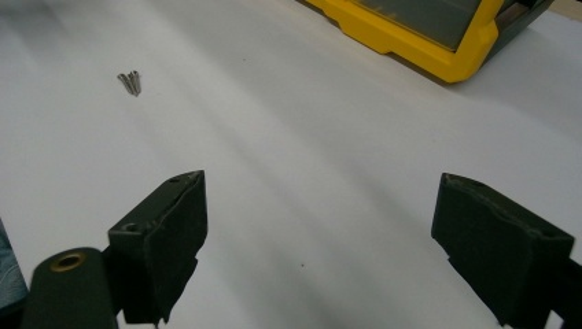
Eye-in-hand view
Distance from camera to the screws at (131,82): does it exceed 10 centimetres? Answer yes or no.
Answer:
Yes.
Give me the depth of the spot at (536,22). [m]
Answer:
Around 0.30 metres.
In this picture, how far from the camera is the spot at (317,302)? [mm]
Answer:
Around 161 millimetres.
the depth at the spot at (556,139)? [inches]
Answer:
Around 9 inches.
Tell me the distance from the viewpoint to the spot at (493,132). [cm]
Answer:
Around 22 centimetres.
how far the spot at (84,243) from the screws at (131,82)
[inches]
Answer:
Around 6 inches.
